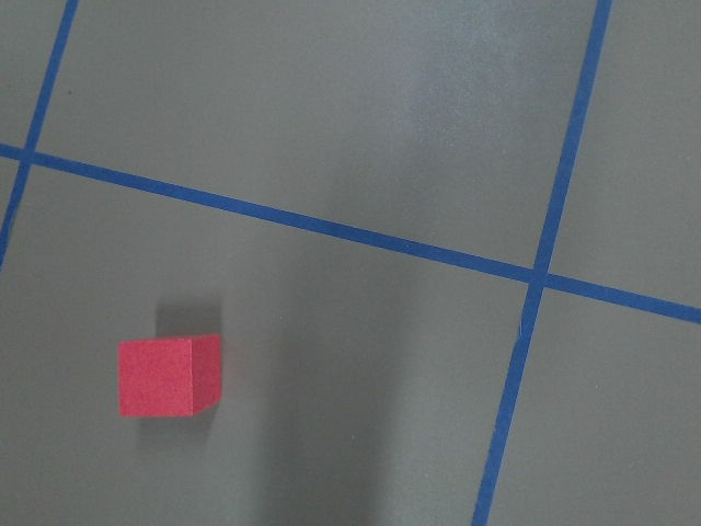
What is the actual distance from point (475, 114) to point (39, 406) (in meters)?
0.396

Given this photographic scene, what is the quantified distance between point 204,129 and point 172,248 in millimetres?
94

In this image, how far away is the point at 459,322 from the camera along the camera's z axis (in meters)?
0.359

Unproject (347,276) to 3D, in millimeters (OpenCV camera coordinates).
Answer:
(-2, 11, 369)

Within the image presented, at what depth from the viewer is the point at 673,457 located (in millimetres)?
338

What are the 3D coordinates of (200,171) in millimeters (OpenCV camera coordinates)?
(-114, -68, 386)

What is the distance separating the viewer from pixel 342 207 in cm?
37.2

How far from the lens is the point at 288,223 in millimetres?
376

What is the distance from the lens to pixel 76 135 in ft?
1.308

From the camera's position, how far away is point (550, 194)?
357mm

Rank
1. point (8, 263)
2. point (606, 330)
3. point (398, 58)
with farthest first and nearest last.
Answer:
point (8, 263) → point (398, 58) → point (606, 330)

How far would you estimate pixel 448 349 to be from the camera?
0.358 m

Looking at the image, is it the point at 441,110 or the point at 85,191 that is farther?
the point at 85,191

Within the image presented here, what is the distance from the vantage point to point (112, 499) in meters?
0.378

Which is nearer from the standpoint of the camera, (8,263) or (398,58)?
(398,58)

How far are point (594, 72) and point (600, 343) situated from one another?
7.51 inches

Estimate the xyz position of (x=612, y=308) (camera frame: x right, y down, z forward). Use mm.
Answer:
(180, 33, 348)

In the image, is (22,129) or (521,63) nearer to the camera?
(521,63)

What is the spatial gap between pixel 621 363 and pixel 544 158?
15.1 centimetres

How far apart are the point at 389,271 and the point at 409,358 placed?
0.064 metres

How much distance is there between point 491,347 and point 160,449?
0.835 feet

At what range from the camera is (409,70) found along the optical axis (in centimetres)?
37.3

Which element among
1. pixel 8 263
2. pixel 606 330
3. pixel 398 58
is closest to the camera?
pixel 606 330
